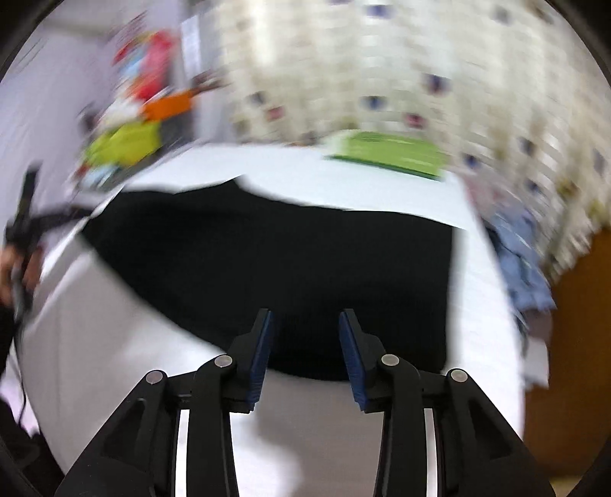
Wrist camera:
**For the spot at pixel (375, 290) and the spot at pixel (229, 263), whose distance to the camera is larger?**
The farther one is the spot at pixel (229, 263).

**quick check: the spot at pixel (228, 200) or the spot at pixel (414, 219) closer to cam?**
The spot at pixel (414, 219), by the look of it.

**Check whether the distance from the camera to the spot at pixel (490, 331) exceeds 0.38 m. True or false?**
False.

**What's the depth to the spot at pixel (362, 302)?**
It's roughly 0.177 m from the lens.

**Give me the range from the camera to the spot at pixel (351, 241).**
Roughly 0.235 m.

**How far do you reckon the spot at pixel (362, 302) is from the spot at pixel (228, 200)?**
0.239 m

